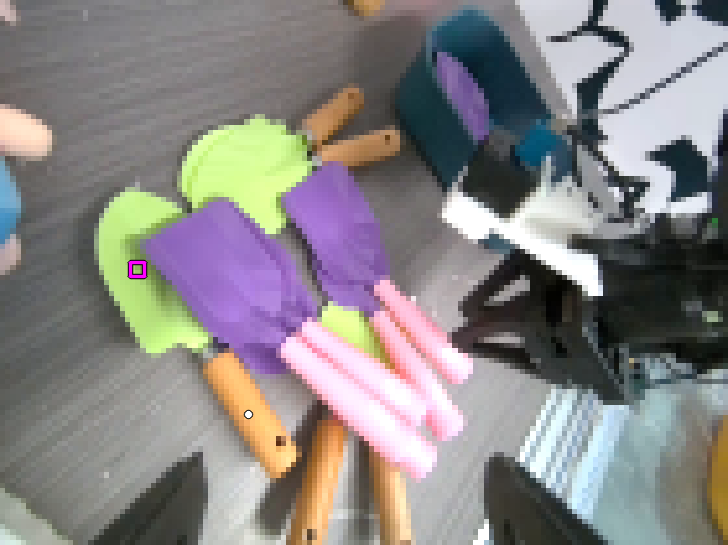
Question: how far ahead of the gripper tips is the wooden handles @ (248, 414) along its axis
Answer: Around 0.088 m to go.

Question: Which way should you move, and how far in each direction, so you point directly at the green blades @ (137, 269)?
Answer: You'd go 0.119 m left and 0.006 m up.

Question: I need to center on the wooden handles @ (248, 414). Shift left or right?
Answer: Left, judging by the image.

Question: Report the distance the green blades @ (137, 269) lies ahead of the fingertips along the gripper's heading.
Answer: 0.122 m ahead.

